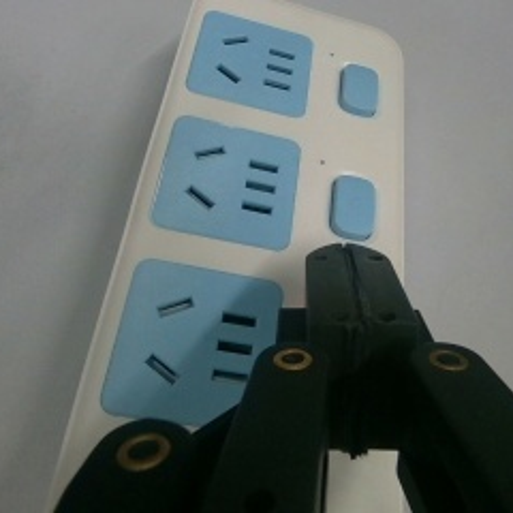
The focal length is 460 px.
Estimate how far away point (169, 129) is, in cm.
12.1
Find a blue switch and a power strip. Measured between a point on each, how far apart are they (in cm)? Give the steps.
Blue switch: pixel (360, 82), depth: about 14.0 cm
Power strip: pixel (272, 178), depth: about 12.0 cm
Difference in the image plane: about 4.1 cm
Depth difference = 14.0 - 12.0 = 2.0 cm
Straight-line distance = sqrt(difference in the image plane^2 + depth difference^2) = sqrt(4.1^2 + 2.0^2) = 4.6 cm
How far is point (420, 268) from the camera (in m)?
0.15
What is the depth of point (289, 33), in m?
0.14
